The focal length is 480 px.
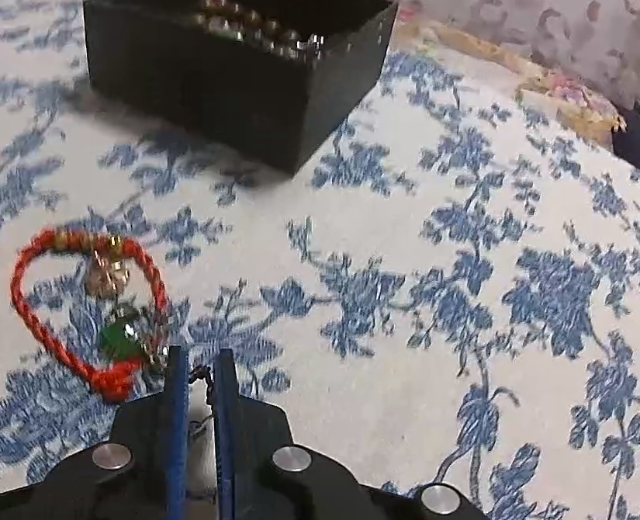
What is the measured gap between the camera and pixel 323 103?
0.665 feet

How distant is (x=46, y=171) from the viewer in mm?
185

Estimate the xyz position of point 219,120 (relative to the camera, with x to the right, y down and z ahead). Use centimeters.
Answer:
(-4.4, -6.4, 21.0)

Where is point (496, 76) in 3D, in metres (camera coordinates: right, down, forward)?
(0.463, -0.441, 1.083)

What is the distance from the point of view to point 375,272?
7.39 inches

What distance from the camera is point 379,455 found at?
139 millimetres

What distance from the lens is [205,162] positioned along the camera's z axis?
0.210 metres

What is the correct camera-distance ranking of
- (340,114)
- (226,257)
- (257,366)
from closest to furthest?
(257,366), (226,257), (340,114)

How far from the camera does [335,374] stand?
15.4cm

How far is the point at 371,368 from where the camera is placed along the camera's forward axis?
159 mm

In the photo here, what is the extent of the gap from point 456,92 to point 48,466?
0.320 m

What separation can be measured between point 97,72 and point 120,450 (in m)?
0.214

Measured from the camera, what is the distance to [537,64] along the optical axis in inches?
71.50

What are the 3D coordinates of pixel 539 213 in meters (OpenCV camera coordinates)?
(0.122, -0.024, 0.242)

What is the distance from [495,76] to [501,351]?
43.11 inches

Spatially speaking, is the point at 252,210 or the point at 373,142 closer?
the point at 252,210

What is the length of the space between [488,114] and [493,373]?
0.199 meters

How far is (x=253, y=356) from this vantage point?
0.152m

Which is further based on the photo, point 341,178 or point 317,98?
point 341,178

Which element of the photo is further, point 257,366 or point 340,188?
point 340,188

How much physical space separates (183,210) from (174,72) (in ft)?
0.224

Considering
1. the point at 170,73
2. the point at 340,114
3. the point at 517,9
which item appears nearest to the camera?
the point at 170,73

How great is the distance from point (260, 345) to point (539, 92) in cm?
118.8
